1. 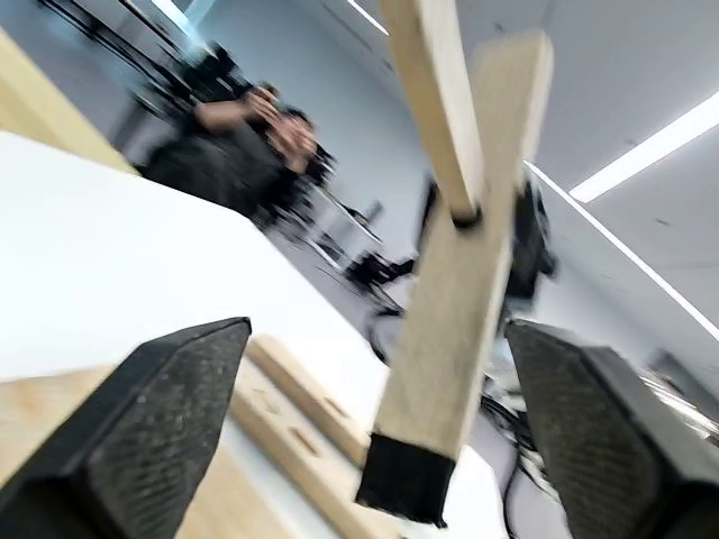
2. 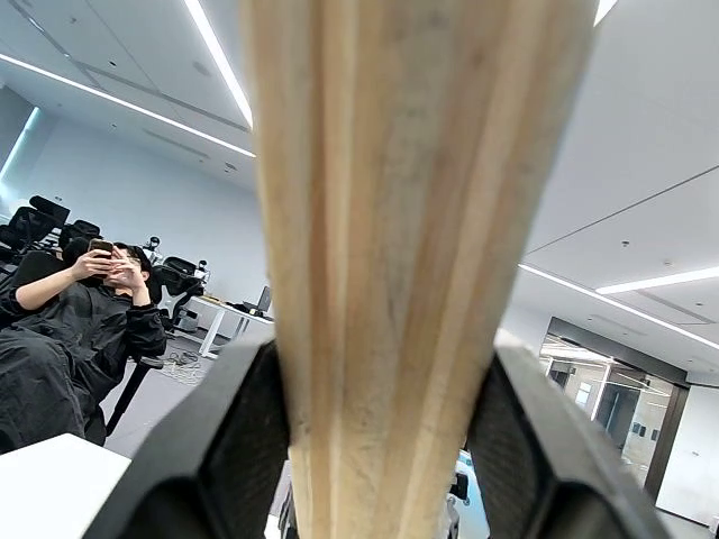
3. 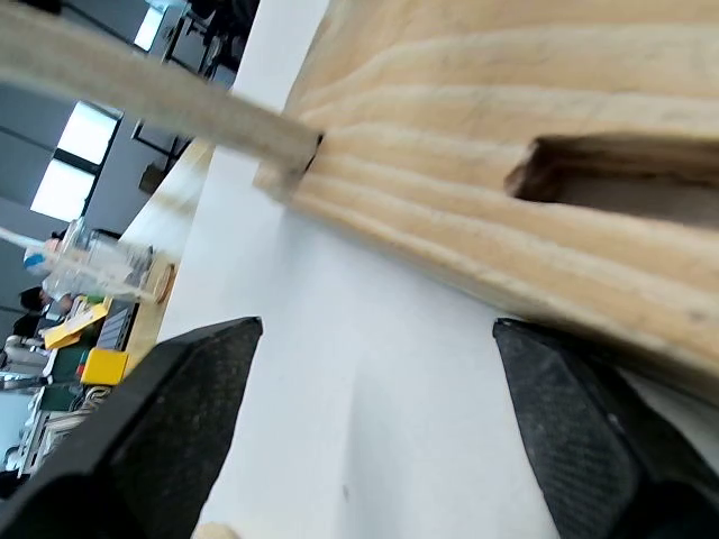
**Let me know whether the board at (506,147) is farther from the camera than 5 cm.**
Yes

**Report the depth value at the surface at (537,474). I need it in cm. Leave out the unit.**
7.6

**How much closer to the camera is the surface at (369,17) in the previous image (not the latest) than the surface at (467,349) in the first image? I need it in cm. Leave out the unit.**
8.9

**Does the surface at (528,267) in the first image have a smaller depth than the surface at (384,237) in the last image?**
No

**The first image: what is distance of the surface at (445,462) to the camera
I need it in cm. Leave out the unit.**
12.3

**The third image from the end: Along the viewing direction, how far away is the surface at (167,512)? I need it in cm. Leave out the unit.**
6.1

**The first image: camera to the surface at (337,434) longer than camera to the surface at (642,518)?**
Yes

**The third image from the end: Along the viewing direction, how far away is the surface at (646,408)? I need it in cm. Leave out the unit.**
5.3

